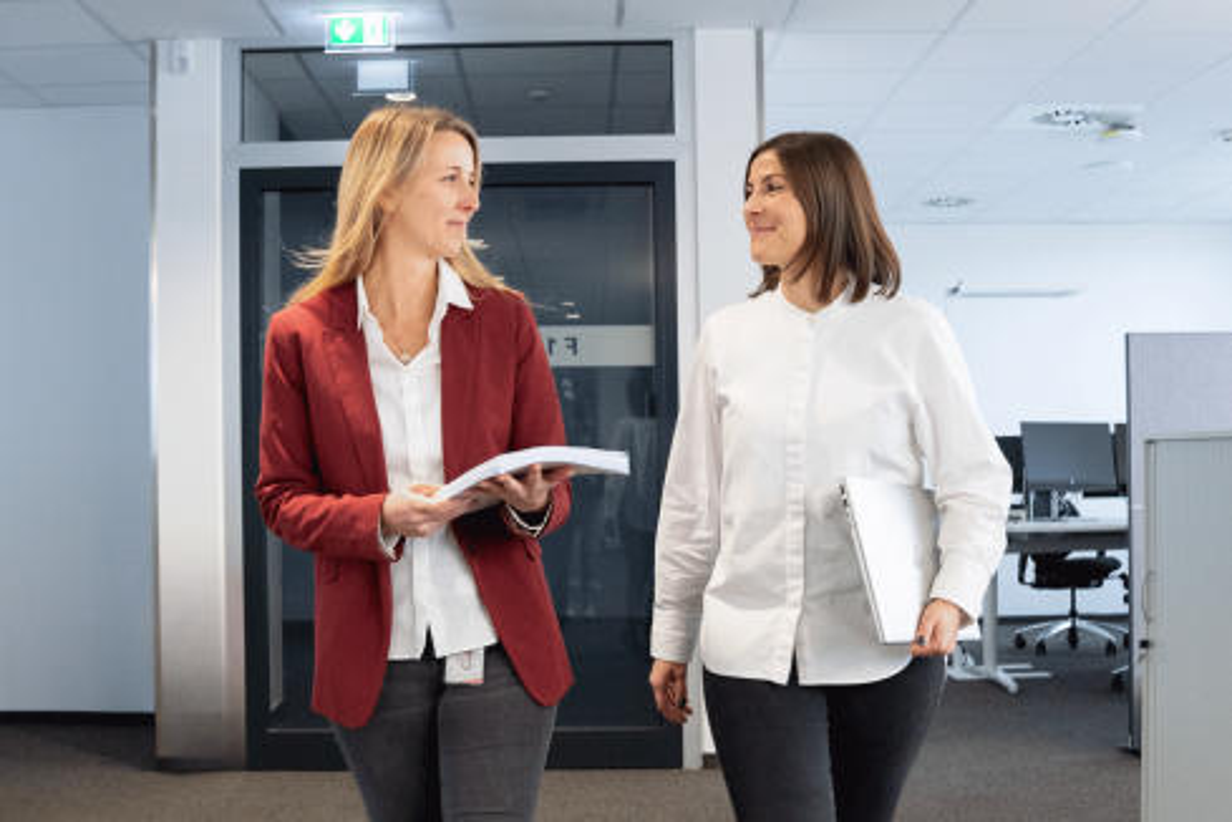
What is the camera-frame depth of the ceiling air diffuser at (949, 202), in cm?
689.5
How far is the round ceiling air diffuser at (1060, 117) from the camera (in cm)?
504.7
